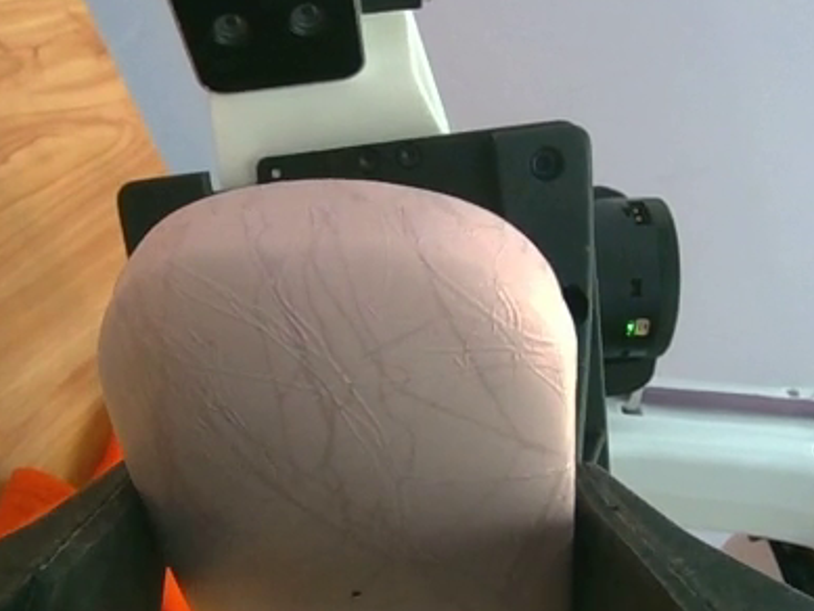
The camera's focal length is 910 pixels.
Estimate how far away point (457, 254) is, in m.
0.10
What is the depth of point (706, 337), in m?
0.75
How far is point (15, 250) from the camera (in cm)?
48.2
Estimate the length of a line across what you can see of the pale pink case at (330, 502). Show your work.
True span ≈ 5.6 cm
Edges: (145, 502), (572, 502)
Span in pixels = 572 − 145 = 427 px
